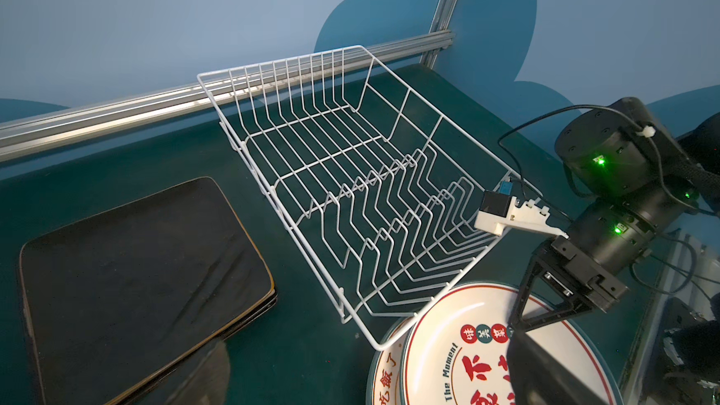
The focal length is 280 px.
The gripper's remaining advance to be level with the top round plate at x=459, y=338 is fourteen centimetres.
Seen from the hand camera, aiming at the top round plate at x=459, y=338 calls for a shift down.
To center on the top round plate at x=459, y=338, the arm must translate right.
